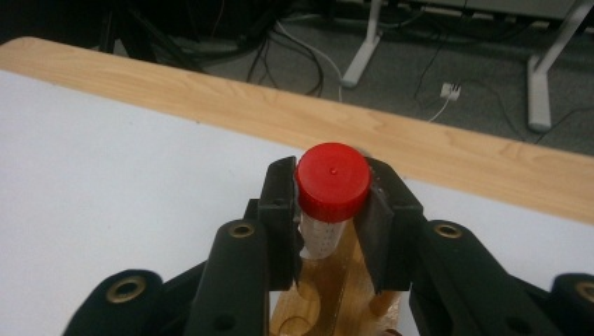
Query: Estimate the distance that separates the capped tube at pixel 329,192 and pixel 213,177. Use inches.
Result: 8
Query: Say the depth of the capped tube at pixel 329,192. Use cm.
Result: 7
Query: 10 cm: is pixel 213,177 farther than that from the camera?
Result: yes
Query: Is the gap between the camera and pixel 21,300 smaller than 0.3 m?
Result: yes
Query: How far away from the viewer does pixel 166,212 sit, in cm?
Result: 24
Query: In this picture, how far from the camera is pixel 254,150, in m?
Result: 0.28
